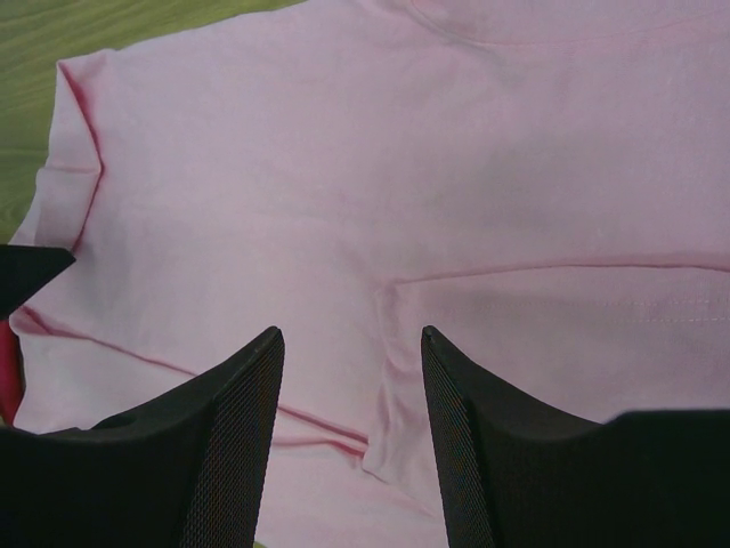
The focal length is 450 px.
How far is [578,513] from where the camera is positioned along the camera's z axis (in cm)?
4.5

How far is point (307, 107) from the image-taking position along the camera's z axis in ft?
0.780

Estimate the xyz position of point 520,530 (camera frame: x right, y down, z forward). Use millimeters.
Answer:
(21, 35, 61)

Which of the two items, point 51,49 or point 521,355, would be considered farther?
point 51,49

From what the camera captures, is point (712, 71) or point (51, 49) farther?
point (51, 49)

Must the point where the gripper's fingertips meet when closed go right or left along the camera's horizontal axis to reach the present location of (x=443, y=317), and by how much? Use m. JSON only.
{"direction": "right", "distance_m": 0.043}

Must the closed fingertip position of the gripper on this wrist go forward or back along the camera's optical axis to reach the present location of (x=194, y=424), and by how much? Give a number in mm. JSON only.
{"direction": "back", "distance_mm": 74}

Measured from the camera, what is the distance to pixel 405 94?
210 mm

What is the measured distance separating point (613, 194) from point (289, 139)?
0.163 m

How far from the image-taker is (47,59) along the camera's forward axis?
350mm

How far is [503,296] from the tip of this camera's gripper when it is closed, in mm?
88

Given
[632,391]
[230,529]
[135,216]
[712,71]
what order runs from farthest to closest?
[135,216], [632,391], [712,71], [230,529]

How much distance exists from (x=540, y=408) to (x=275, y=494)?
0.274 m

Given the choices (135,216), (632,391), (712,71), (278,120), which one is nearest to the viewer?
(712,71)

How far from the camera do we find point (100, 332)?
1.227 feet

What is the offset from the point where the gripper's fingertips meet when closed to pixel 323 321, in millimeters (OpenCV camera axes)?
(-20, 6, 108)

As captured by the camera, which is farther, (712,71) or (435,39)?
(435,39)

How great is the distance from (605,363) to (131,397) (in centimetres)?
35.5

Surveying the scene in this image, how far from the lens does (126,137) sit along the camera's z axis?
0.316 metres

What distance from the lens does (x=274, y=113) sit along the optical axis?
24.9 centimetres

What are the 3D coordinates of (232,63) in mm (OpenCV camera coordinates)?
(-79, -123, 258)

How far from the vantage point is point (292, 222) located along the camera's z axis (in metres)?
0.256

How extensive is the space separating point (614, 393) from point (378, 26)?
0.196 metres

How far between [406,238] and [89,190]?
0.897 ft

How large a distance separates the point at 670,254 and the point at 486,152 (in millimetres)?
83

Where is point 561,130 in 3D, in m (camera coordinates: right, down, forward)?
(0.079, -0.059, 0.181)

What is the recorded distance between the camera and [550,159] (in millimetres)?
185
